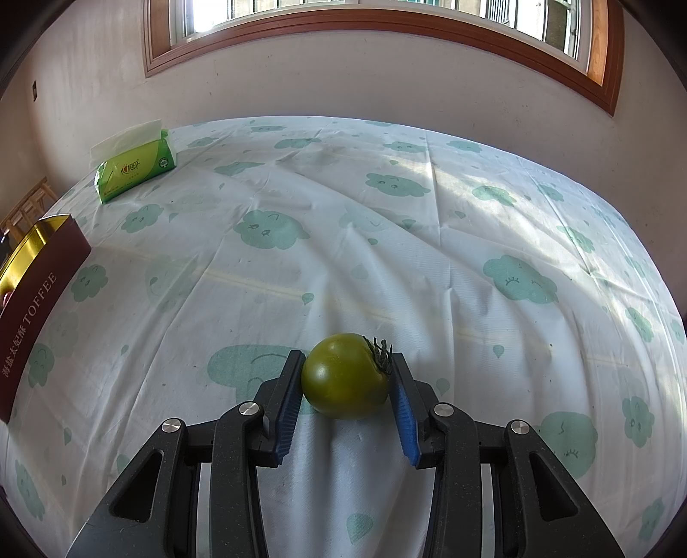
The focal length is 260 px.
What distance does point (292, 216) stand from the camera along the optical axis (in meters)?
0.206

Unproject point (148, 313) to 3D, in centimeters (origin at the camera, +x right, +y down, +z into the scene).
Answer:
(-13.2, 1.6, 14.2)

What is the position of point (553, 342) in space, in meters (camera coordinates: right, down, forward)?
(0.138, 0.034, 0.132)

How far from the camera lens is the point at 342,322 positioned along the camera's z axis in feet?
0.472

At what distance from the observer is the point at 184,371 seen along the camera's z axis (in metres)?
0.120

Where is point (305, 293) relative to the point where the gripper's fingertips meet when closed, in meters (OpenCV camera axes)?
(-0.024, -0.035, 0.027)

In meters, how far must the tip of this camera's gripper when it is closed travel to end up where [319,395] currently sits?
0.036

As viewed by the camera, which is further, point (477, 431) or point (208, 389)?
point (208, 389)

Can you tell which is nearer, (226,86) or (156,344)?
(156,344)

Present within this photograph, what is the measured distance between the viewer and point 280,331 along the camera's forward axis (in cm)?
14.0

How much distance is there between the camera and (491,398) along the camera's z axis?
0.374 ft

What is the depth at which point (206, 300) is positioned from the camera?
0.151 m

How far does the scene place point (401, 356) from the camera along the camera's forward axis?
0.356ft

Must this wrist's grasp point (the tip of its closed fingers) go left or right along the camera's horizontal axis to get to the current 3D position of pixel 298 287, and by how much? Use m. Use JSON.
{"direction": "left", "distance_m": 0.029}

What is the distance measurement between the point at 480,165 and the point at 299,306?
332 mm

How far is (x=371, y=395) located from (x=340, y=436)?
0.030 meters

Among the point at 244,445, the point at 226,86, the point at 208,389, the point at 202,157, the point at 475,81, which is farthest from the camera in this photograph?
the point at 226,86

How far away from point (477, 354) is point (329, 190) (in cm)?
18.6

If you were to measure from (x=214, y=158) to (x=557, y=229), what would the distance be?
453mm

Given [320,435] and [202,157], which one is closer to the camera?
[320,435]

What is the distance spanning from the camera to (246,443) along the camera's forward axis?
61 mm

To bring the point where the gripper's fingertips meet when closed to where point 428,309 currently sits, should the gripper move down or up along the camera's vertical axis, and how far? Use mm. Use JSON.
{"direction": "up", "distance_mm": 25}

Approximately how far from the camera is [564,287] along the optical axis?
16.5 cm

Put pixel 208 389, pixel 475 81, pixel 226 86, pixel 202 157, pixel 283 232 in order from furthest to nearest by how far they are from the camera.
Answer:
pixel 226 86 → pixel 475 81 → pixel 202 157 → pixel 283 232 → pixel 208 389

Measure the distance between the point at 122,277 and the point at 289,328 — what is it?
0.160m

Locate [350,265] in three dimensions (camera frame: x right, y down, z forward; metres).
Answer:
(0.003, -0.016, 0.172)

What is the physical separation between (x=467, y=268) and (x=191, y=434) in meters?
0.182
